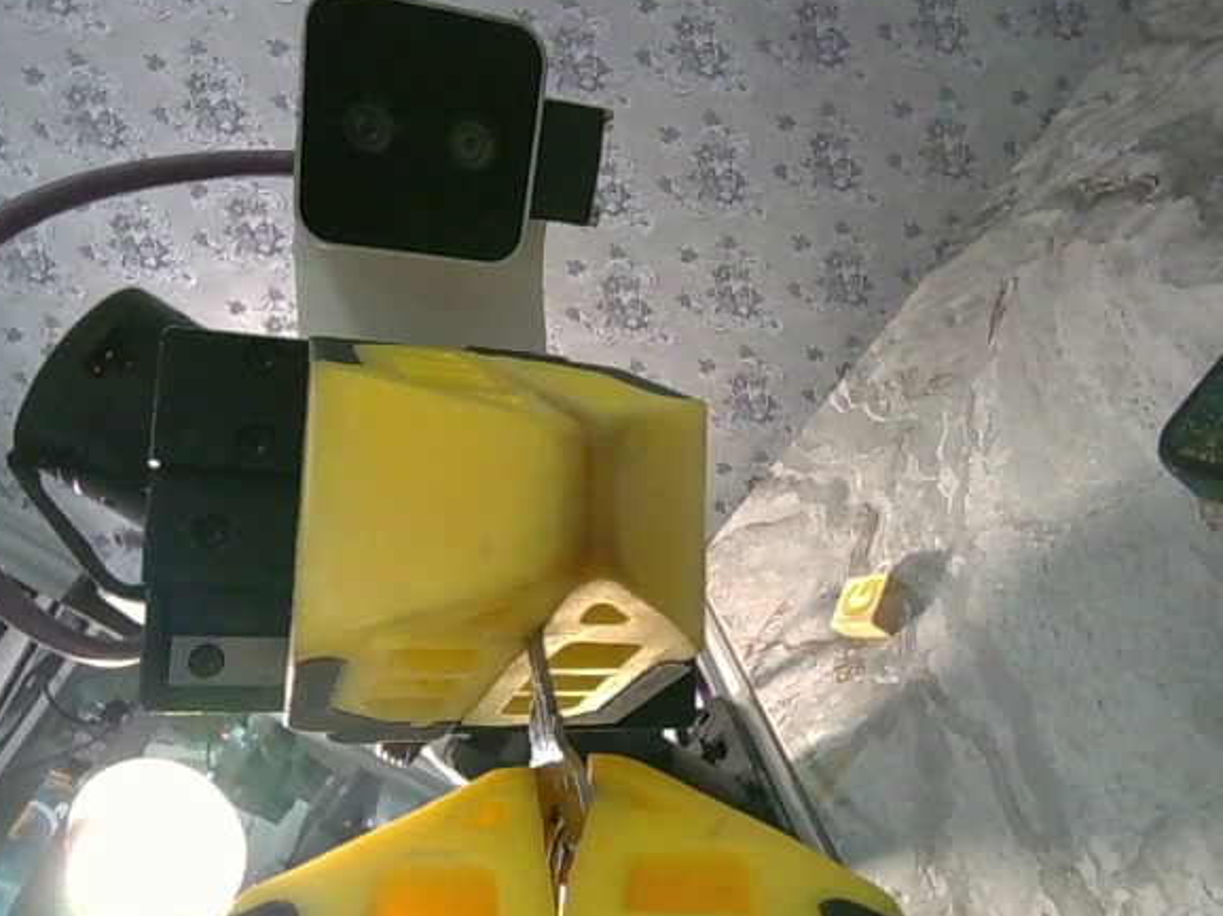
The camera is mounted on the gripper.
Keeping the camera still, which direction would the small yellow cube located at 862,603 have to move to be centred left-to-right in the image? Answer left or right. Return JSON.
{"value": "left"}
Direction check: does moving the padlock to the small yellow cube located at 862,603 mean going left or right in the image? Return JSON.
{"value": "right"}
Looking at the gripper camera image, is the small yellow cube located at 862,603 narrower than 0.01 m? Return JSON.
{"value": false}
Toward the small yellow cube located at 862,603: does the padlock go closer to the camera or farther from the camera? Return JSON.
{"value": "farther"}
